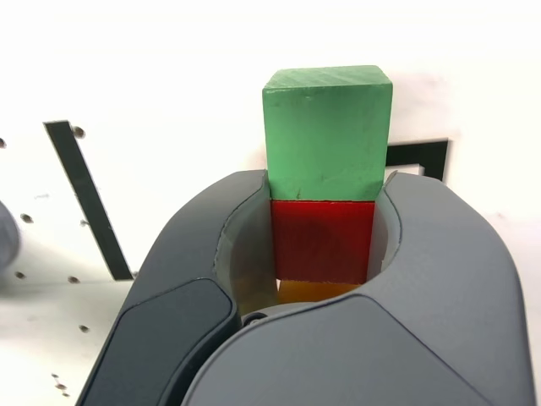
(1) i need the depth for the red cube at (321,242)
Answer in m. A rough figure will do.
Solution: 0.12 metres
(2) Verify: the spot at pixel (510,102) has smaller depth from the camera than the spot at pixel (101,217).
Solution: yes
(3) Compute the depth of the spot at pixel (177,70) in camera coordinates. Answer in m. A rough figure will do.
Solution: 0.22 metres
